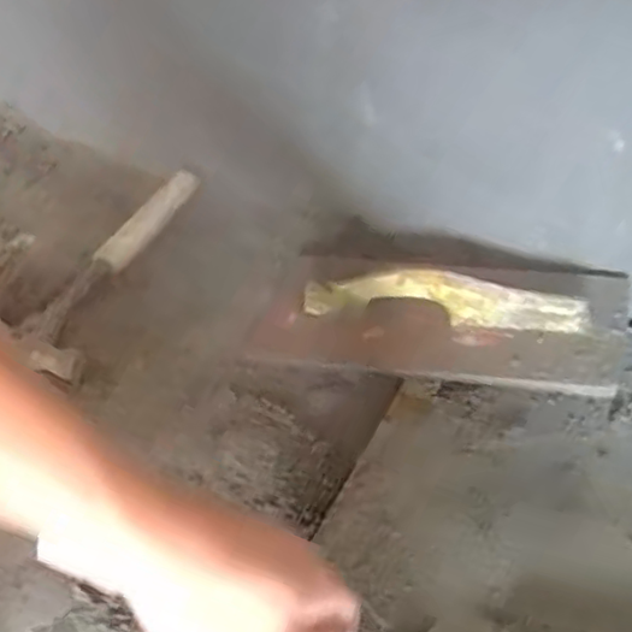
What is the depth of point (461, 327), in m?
0.659
